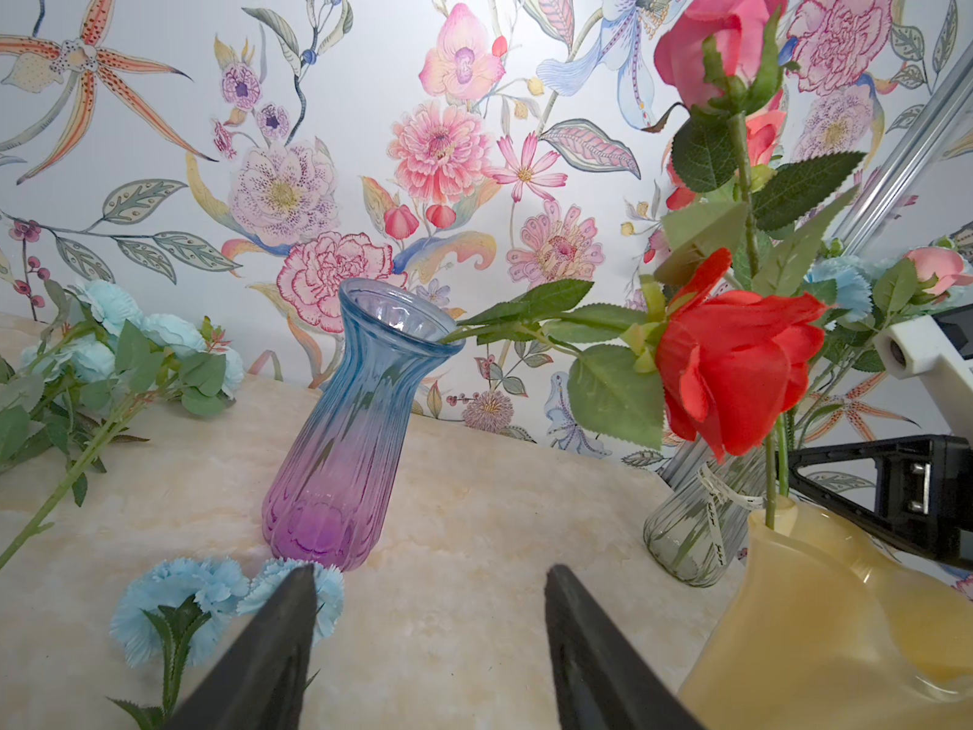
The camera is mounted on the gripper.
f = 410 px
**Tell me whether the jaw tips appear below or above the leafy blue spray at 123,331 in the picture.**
Below.

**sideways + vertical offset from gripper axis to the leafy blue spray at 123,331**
11.1 in to the left; 2.4 in down.

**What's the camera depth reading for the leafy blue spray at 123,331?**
14.9 in.

